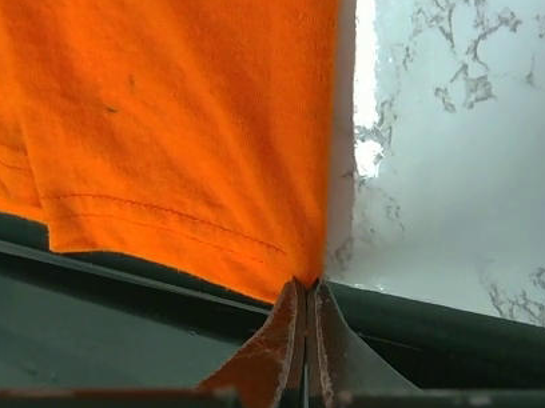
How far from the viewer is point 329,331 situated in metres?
0.103

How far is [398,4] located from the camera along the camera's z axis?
0.110 m

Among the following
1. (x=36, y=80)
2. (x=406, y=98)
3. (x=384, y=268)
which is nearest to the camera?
(x=406, y=98)

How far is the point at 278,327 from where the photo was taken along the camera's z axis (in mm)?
107

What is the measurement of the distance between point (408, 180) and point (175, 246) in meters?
0.078

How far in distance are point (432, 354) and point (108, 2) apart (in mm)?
134

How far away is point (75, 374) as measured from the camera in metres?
0.257

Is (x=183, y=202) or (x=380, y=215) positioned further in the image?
(x=183, y=202)

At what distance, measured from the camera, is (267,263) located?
152 mm

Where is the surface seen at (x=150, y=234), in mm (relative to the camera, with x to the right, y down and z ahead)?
(-39, 10, 171)

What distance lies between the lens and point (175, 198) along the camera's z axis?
0.525ft

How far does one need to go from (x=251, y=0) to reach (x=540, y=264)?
0.305ft

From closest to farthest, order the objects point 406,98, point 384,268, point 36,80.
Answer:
point 406,98 < point 384,268 < point 36,80

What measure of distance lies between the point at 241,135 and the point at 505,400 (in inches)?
4.37

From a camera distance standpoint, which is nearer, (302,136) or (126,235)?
(302,136)

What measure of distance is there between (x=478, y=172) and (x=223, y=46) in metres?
0.069

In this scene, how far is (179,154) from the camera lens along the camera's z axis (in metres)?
0.152

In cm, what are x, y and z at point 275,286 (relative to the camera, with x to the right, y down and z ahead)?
(0.1, 2.4, 15.4)

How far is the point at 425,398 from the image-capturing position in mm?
33

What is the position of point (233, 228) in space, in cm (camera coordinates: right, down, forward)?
(-1.1, 0.7, 15.4)

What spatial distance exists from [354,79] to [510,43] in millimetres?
35

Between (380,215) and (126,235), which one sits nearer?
(380,215)

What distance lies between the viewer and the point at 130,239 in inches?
6.91
